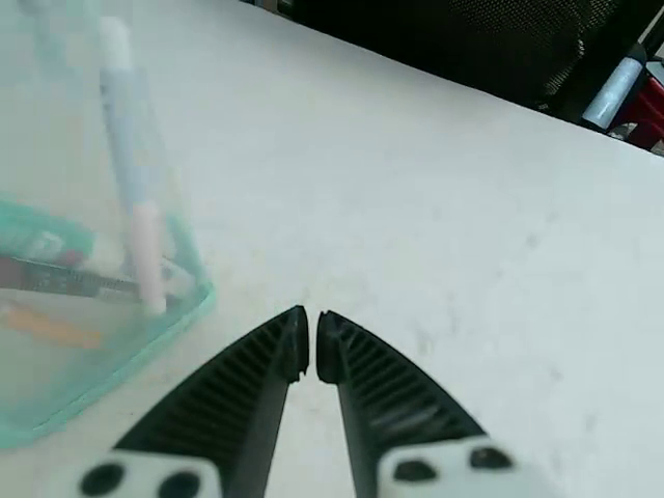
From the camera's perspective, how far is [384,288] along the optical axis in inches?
12.19

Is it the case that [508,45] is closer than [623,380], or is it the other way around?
[623,380]

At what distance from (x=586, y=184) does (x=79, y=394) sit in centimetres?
39.6

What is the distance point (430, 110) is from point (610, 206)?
0.172m

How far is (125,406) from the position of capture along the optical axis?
246 millimetres

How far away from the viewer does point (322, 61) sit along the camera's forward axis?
0.452 meters

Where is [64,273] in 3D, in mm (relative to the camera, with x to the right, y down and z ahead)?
(-170, 15, 286)

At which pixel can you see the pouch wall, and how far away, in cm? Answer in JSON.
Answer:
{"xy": [62, 312], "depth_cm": 27.2}

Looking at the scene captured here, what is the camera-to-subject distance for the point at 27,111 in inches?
14.37

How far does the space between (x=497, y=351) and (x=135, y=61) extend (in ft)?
1.261

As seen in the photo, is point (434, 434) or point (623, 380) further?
point (623, 380)

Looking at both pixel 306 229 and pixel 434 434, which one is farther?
pixel 306 229

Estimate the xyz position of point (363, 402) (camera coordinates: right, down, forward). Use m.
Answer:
(0.004, 0.032, 0.097)

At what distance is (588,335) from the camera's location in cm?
30.9

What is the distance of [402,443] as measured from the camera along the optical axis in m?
0.084

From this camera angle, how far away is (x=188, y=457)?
0.079m

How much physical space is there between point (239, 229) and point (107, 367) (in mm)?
117

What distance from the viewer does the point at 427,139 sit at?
40.4cm
